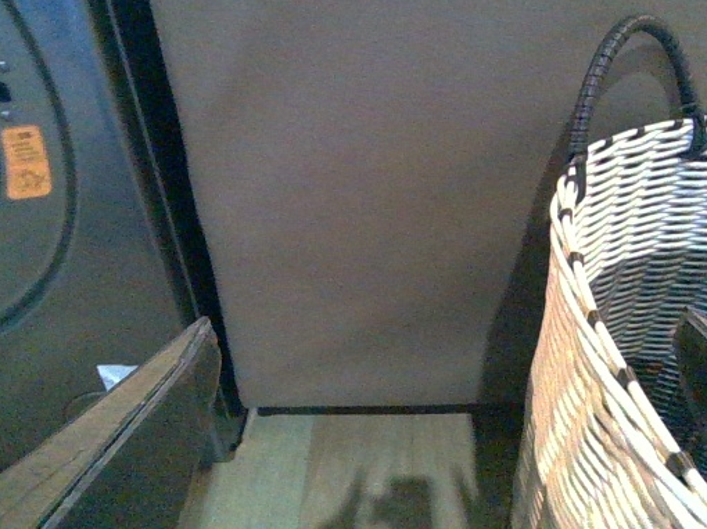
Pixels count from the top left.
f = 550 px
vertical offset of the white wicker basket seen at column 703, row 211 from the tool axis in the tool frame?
down by 13.3cm
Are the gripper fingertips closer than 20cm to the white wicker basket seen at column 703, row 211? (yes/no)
no
